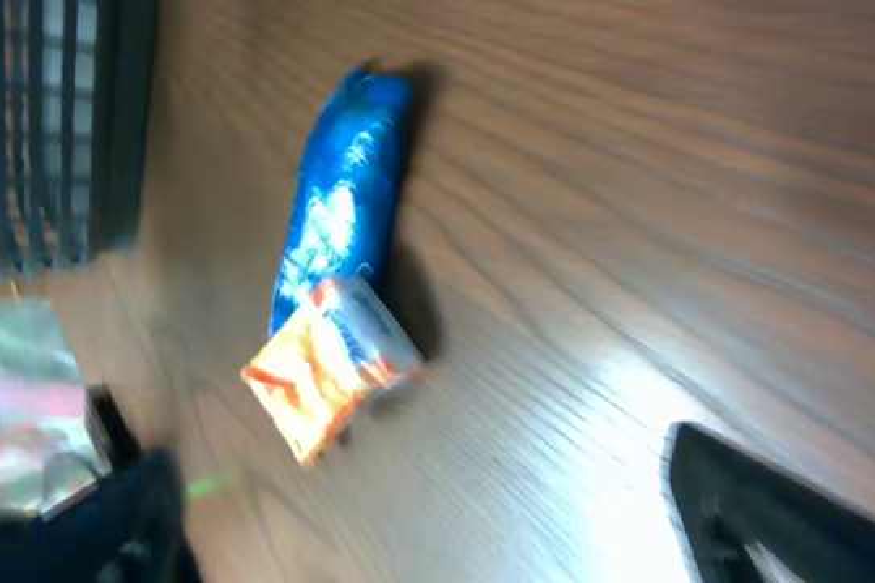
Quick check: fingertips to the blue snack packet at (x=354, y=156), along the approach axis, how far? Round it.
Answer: ~15 cm
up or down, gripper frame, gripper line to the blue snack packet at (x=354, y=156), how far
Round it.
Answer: 3 cm up
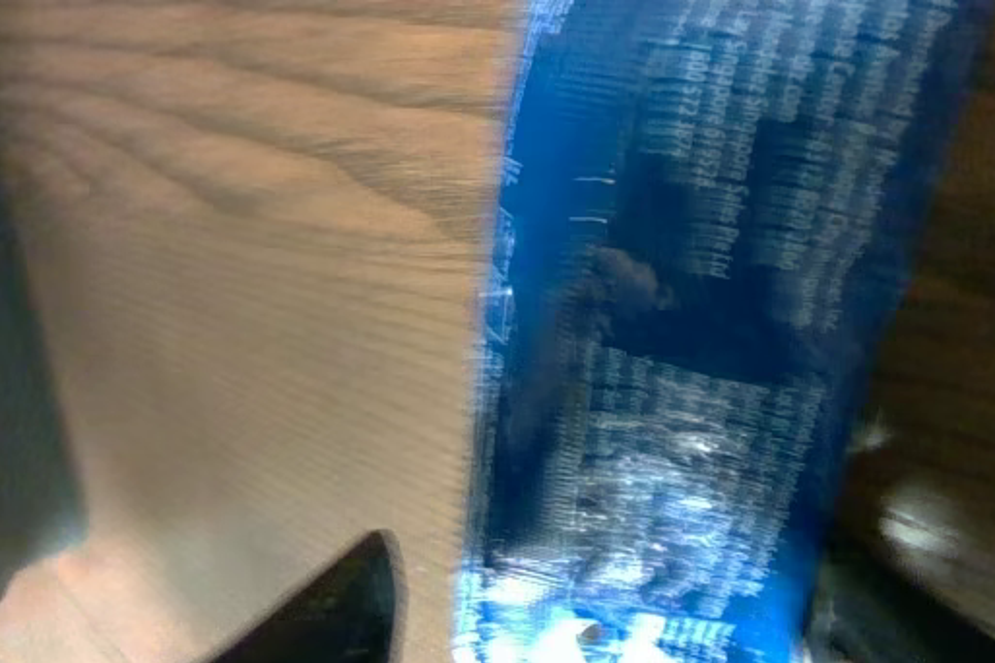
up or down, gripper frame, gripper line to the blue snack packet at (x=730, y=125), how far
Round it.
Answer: 6 cm up
